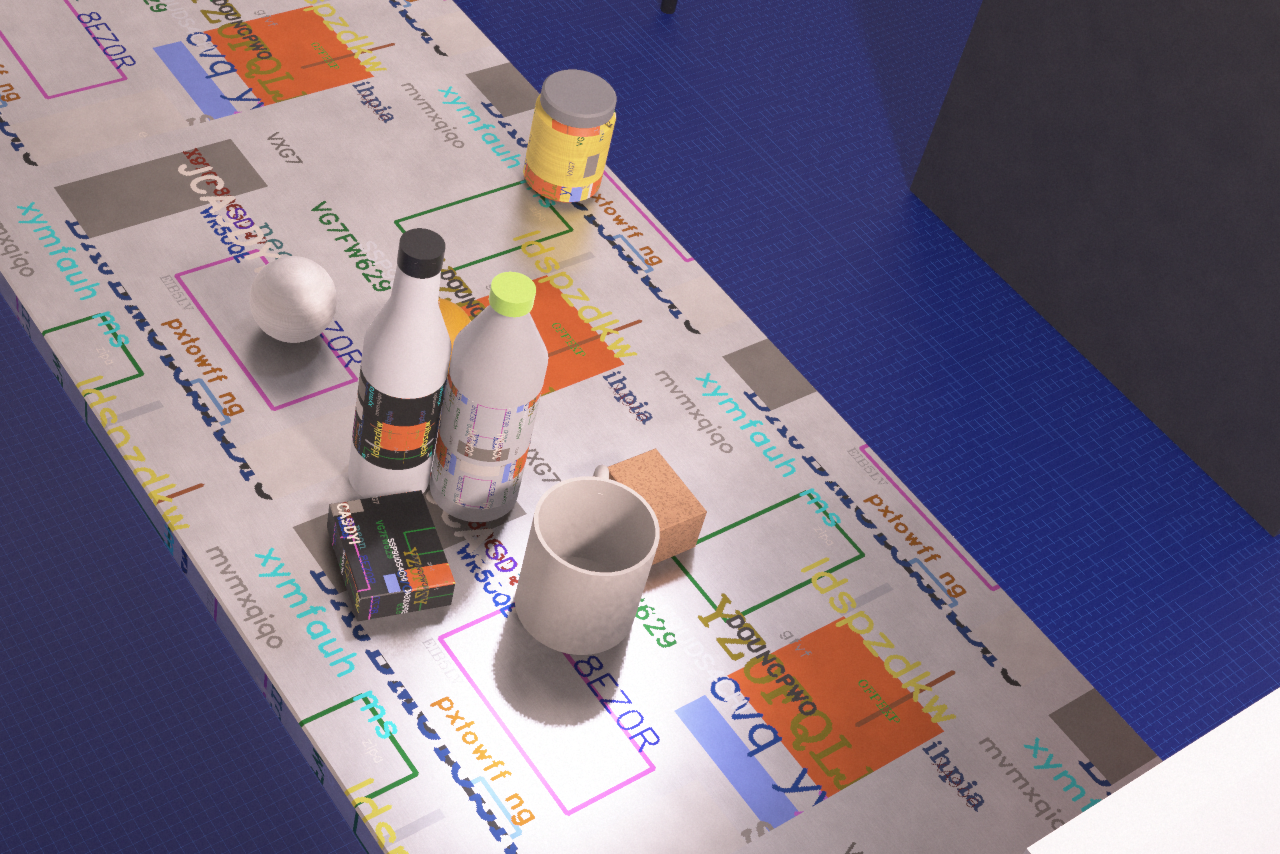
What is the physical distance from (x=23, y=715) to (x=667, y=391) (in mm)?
1122

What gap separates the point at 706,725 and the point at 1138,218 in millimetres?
1789

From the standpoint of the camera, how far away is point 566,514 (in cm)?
133.2

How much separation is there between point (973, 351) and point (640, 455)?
1703 mm

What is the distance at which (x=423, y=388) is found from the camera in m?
1.291

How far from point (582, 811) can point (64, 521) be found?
1412 millimetres

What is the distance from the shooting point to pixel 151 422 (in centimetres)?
138.6

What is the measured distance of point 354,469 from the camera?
136.8 cm

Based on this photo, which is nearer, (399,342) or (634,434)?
(399,342)

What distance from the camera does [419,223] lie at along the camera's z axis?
1586 millimetres

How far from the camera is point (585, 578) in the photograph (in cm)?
125.7

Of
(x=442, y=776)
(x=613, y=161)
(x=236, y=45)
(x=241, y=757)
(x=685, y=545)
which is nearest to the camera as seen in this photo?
(x=442, y=776)

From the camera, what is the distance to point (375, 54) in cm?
172.7

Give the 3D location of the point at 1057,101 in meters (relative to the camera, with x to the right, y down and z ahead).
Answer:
(0.642, -0.501, 2.914)

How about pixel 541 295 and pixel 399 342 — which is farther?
pixel 541 295

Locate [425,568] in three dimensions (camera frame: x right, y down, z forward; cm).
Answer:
(-14.8, 9.8, 131.1)

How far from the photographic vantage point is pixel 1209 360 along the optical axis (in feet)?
9.317
